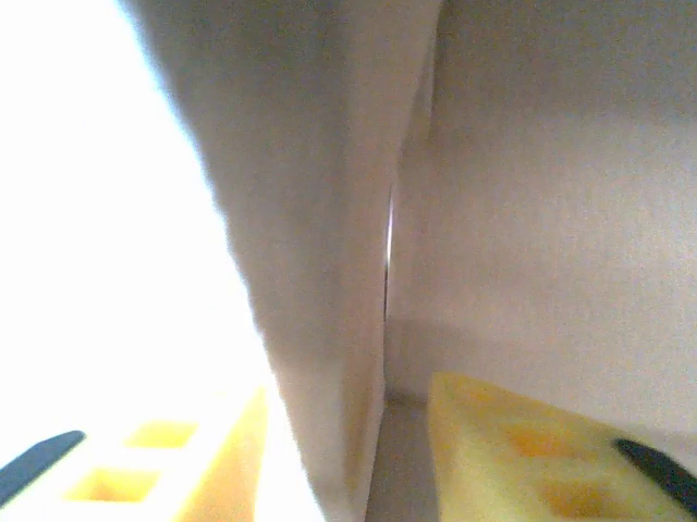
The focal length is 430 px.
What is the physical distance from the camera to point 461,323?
0.15 metres

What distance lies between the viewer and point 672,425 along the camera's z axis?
0.14m

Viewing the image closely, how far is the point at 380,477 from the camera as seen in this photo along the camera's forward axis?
132mm

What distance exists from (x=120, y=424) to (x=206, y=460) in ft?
0.06

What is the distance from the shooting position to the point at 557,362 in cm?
14.8

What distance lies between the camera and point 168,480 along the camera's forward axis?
54mm

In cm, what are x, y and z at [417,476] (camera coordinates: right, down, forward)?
(2.2, 6.9, 13.5)

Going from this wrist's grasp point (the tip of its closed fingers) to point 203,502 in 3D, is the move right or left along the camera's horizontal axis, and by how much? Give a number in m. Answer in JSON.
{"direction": "left", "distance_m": 0.021}

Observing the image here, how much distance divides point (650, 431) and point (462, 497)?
0.346ft

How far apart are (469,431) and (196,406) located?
0.05 meters

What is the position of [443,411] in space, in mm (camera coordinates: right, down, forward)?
(19, 30, 85)

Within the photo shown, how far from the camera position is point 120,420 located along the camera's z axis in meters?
0.07

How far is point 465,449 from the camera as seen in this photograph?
6.9 centimetres

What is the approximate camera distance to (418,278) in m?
0.15

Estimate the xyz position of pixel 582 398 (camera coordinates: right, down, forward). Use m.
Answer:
(0.081, 0.048, 0.146)

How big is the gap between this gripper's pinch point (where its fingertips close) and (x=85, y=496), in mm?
53

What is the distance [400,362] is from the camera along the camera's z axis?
155mm

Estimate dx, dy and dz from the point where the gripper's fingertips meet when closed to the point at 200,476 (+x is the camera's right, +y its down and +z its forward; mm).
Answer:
(-21, 0, -37)

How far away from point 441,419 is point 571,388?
8.5cm

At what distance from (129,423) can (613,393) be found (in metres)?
0.15
